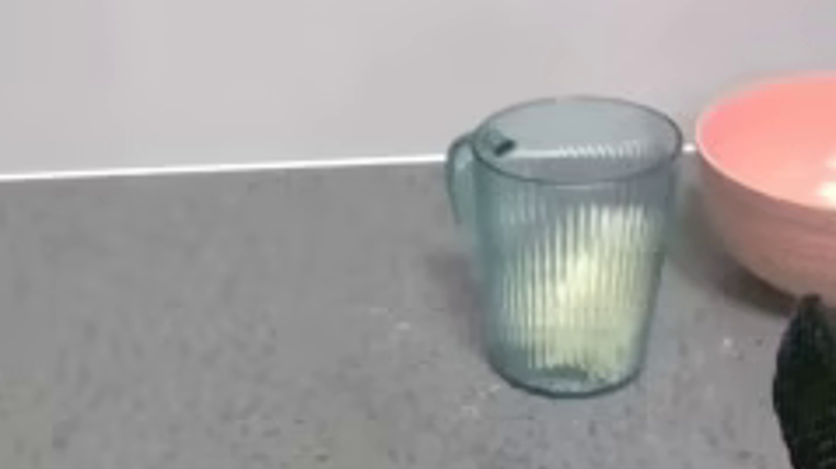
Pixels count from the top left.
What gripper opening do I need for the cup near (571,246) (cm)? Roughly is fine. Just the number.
8
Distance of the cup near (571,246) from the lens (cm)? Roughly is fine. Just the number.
46
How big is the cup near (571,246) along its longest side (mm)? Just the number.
132
